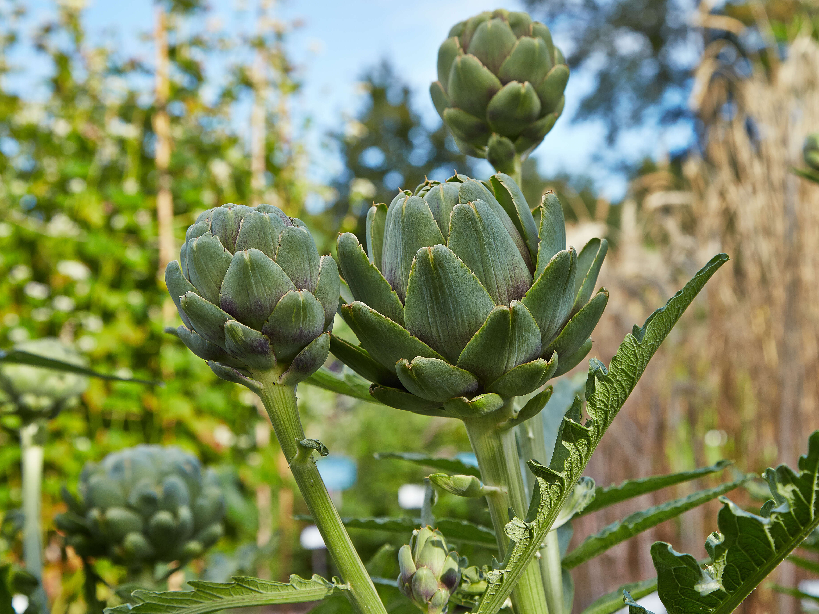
[request] Estimate the real-world distance between the spot at pixel (554, 303) and the small artichoke bud at pixel (255, 293).
[reply] Approx. 5.2 inches.
[request] Compute the norm of the vector from the spot at pixel (253, 349) to the spot at pixel (274, 245).
[reply] Approx. 1.9 inches.
[request] the depth at the small artichoke bud at pixel (255, 293)?
[reply] Approx. 17.3 inches.
[request] Distance of the spot at pixel (253, 349) from camera < 30 inches? Write 1 for yes and 0 for no.
[reply] 1
[request] Report the depth value at the spot at pixel (543, 58).
[reply] Approx. 23.2 inches.
